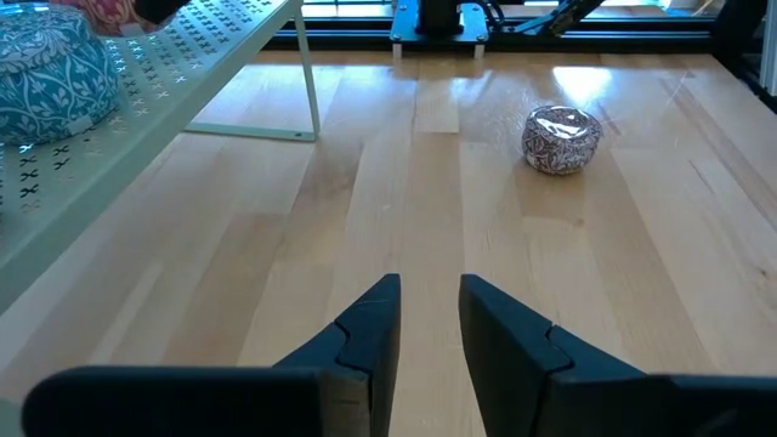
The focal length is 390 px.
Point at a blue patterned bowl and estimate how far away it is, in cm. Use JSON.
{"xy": [57, 73], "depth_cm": 14.8}
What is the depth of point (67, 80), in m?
0.151
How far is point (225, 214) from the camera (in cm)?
32.3
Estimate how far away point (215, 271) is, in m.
0.284
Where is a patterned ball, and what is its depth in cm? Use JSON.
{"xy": [562, 131], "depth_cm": 32.1}
